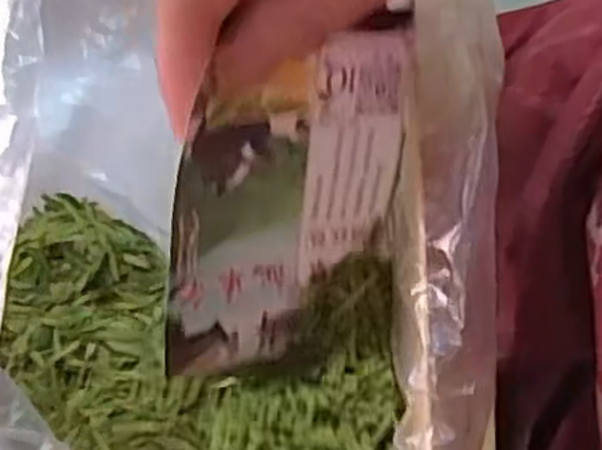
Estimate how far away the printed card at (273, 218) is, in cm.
30.1
